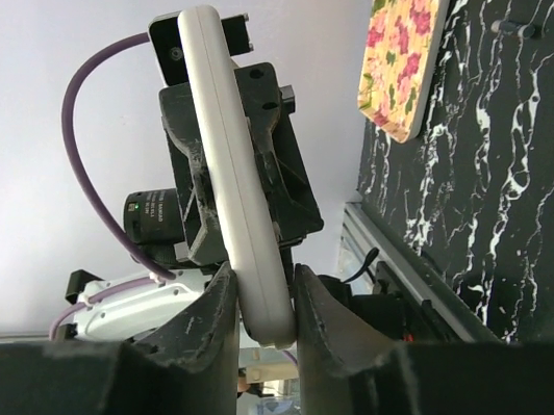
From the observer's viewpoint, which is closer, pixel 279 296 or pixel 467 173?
pixel 279 296

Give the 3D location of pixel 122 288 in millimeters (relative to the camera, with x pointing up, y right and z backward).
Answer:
(-82, -157, -409)

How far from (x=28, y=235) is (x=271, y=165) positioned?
0.774 meters

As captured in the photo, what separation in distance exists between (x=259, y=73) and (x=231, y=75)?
0.085 m

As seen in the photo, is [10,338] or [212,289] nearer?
[212,289]

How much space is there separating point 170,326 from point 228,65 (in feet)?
0.325

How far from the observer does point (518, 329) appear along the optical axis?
0.328 m

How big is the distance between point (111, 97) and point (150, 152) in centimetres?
10.7

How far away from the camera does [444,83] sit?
448 millimetres

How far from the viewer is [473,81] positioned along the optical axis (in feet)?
1.299

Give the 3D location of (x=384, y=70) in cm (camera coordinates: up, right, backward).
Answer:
(20.1, 15.8, -60.3)

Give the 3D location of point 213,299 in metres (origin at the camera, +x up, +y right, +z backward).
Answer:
(-0.024, -0.016, -0.105)

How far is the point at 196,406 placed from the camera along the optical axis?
0.204 ft

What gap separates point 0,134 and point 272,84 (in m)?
0.648

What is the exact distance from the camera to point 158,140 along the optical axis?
70.9 centimetres

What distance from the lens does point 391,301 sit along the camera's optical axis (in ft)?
1.675

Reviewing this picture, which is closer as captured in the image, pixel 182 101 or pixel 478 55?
pixel 182 101

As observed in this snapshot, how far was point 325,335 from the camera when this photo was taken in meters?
0.081

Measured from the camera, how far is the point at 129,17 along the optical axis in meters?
0.629

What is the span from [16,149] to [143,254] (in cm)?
54.9

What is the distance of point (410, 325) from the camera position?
489 mm

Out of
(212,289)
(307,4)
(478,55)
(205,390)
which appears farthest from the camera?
(307,4)

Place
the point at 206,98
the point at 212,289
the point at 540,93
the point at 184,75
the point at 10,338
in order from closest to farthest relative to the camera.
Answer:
the point at 212,289 < the point at 206,98 < the point at 184,75 < the point at 540,93 < the point at 10,338
